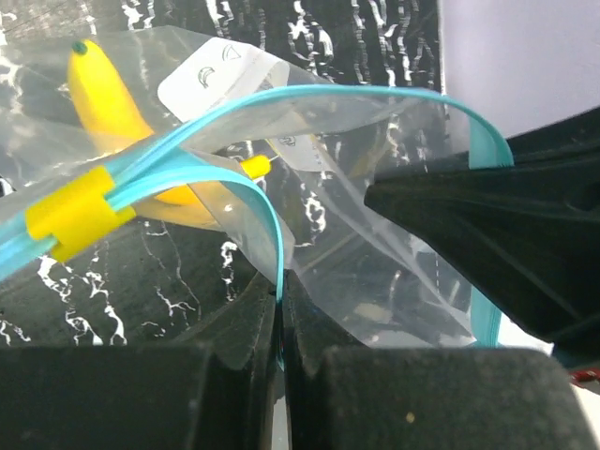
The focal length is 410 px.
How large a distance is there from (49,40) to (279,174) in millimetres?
218

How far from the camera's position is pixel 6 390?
3.0 cm

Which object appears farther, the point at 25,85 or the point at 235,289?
the point at 235,289

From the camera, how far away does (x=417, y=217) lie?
145 mm

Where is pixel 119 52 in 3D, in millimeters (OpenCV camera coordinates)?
(-120, -115, 265)

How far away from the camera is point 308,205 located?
17.10 inches

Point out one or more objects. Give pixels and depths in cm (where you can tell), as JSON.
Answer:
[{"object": "teal-blue zipper", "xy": [277, 238]}, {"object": "yellow slider", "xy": [72, 211], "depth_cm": 9.6}]

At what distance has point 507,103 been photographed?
572 mm

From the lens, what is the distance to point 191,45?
0.299 m

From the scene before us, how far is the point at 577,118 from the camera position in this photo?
11.1cm

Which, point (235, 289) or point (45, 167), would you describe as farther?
point (235, 289)

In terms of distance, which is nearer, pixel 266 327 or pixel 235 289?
pixel 266 327

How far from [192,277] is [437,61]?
42.5 centimetres

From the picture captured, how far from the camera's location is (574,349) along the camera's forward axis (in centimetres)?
12.2

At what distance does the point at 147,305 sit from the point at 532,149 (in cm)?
28.9

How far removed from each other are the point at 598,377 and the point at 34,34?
1.025 feet

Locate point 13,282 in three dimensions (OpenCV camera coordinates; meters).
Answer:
(-0.184, 0.037, 0.250)

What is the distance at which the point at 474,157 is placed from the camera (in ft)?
0.396
